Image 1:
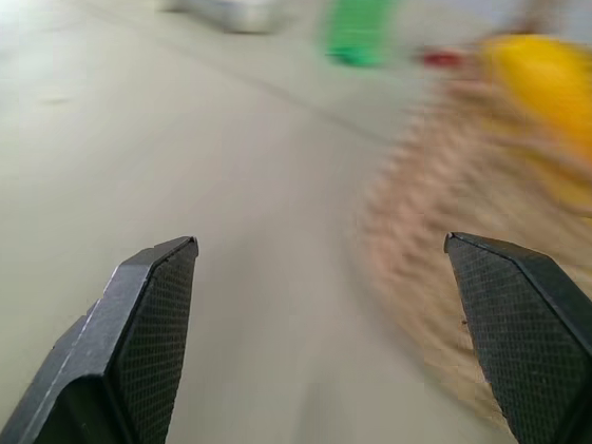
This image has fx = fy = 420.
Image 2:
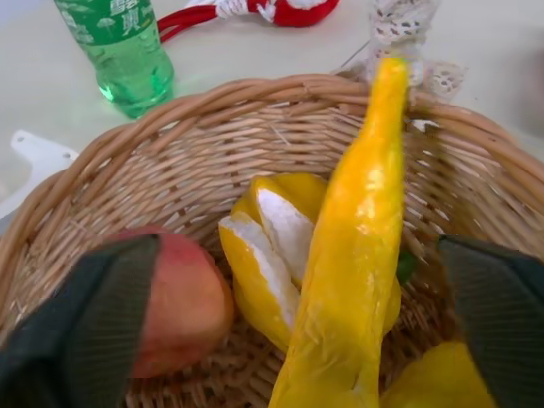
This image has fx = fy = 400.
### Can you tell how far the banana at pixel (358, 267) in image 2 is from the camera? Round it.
0.13 m.

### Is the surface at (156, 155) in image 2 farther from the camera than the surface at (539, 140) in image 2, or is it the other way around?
The surface at (539, 140) in image 2.

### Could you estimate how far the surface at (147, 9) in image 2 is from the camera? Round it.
0.27 m.

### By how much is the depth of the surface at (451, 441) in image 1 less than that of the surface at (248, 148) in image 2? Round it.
0.03 m.

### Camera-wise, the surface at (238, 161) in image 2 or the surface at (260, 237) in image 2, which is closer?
The surface at (260, 237) in image 2.

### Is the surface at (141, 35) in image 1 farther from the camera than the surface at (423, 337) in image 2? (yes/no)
Yes.

